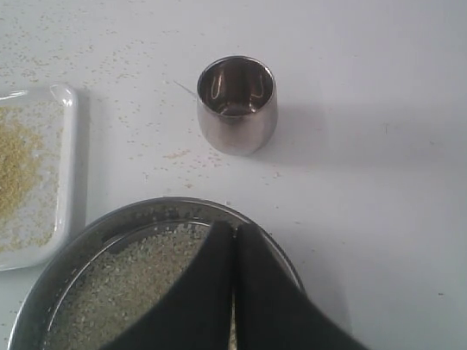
A grasp on the small steel cup near <236, 86> requires a jaw opening of about 67 millimetres.
